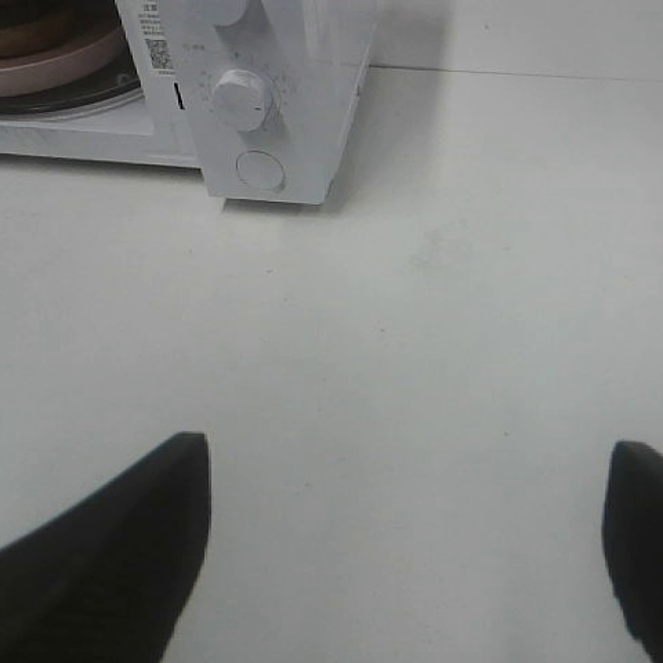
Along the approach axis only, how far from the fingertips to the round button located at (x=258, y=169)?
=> about 414 mm
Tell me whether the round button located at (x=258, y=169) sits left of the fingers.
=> yes
